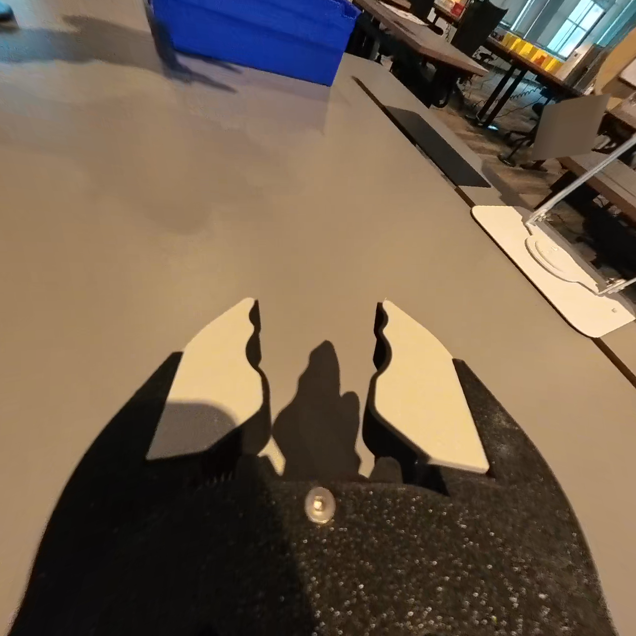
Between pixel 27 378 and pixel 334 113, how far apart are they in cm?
50.6

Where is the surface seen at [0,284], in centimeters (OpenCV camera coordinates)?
(-18.2, -1.9, 15.3)

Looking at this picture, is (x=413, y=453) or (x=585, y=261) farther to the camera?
(x=585, y=261)

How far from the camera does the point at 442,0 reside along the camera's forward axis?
12.451ft

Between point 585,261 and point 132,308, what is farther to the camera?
point 585,261

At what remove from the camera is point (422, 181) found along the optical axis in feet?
1.303

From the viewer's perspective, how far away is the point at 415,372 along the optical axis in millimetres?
82

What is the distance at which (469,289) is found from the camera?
28.7 cm

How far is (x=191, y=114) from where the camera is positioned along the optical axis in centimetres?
30.7

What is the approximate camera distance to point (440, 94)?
2.366 m

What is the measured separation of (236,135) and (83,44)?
21.6cm

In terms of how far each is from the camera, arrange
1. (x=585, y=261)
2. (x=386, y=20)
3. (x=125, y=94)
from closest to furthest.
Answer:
(x=125, y=94)
(x=585, y=261)
(x=386, y=20)

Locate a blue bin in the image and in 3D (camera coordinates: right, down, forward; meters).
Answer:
(254, 37), at (-0.095, -0.423, 0.403)

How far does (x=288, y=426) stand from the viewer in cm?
15.8

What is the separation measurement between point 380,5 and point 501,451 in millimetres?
3334

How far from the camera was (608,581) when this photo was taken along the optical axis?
0.542 feet

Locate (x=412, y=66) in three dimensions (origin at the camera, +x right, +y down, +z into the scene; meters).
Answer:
(0.741, -1.982, 2.099)

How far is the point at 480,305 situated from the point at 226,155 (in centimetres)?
31.1
